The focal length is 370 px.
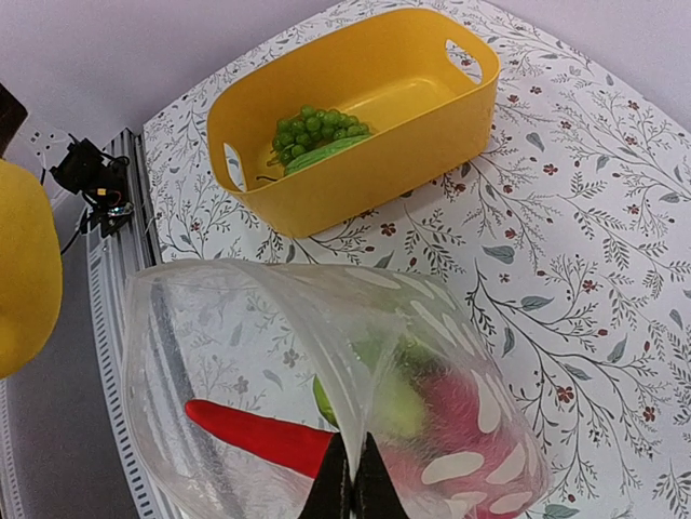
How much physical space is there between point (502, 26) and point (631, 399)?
22.80 inches

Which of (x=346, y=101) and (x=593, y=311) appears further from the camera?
(x=346, y=101)

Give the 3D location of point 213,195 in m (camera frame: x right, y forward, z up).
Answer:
(-0.191, 0.499, 0.088)

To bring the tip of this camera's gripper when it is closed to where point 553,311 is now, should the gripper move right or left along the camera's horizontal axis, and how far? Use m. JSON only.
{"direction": "right", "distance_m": 0.190}

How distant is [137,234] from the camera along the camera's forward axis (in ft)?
1.703

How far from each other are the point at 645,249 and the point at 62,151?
786 mm

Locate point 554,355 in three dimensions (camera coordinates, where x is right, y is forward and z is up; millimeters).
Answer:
(185, 285, -87)

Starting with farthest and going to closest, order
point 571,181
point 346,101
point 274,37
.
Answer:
point 274,37 > point 346,101 > point 571,181

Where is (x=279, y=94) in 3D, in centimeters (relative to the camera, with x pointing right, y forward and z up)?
(-8.9, 44.4, 21.2)

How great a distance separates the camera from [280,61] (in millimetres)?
411

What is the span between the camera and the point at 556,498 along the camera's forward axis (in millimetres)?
229

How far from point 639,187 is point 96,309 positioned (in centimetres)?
75.2

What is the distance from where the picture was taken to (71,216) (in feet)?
2.034

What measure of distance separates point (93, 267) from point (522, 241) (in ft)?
2.069

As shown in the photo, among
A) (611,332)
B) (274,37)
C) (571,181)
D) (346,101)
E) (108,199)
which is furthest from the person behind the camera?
(274,37)

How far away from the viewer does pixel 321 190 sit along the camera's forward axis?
334 millimetres

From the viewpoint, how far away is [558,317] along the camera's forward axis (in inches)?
11.76

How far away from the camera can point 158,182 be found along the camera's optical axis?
562 mm

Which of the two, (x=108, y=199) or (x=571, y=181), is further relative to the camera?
(x=108, y=199)

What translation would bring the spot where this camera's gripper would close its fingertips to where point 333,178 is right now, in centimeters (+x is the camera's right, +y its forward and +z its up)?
(-1.4, 23.2, 12.2)

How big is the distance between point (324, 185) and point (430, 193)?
5.18 inches

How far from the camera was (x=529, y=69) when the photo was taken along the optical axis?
0.442m

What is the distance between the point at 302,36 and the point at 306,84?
0.297 meters

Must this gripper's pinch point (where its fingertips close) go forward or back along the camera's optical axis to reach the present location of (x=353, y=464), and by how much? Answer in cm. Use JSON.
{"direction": "back", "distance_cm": 1.8}

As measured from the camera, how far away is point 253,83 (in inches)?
16.44

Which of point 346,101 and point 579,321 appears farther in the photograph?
point 346,101

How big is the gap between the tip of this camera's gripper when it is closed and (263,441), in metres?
0.064
